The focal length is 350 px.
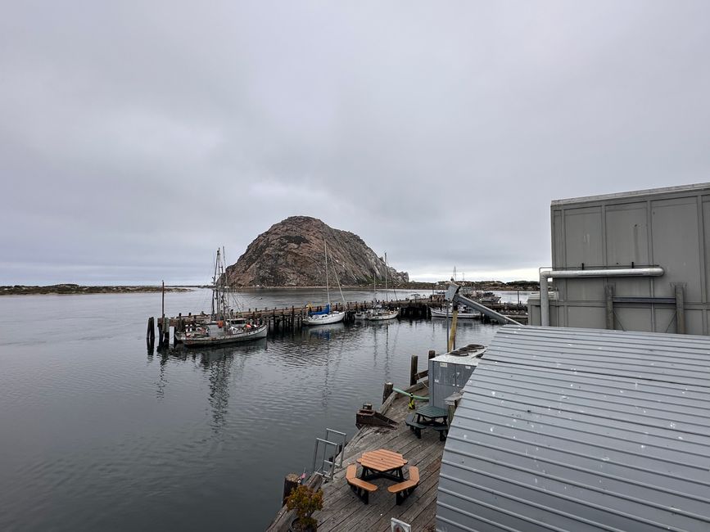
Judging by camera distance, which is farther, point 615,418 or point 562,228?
point 562,228

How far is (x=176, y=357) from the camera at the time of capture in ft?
143

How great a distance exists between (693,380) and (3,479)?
2553 centimetres

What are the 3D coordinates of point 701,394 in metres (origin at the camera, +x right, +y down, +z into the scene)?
(6.20, 2.31, 6.34)

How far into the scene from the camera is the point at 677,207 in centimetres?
1139

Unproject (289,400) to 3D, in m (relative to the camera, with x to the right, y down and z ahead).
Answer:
(-4.98, 10.25, 26.94)

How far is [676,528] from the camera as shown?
5098mm

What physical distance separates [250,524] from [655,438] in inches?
535

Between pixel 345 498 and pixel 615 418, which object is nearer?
pixel 615 418

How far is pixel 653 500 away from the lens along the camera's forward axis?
532 cm

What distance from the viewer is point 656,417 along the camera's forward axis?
6.13 meters

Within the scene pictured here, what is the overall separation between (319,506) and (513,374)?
542 cm

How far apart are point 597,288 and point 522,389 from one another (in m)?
7.16

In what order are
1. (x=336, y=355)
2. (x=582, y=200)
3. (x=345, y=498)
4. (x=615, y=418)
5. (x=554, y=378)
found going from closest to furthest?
1. (x=615, y=418)
2. (x=554, y=378)
3. (x=345, y=498)
4. (x=582, y=200)
5. (x=336, y=355)

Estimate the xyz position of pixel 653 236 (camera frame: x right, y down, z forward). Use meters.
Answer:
(9.84, -0.96, 11.69)

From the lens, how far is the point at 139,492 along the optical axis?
15.3 meters

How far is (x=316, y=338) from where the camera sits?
5700 centimetres

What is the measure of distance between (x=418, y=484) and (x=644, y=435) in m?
6.41

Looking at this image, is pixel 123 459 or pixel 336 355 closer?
pixel 123 459

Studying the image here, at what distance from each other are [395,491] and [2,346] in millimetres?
67211

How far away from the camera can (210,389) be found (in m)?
30.4

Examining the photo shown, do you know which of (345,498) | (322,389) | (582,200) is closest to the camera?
(345,498)

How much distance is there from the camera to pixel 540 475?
20.0ft
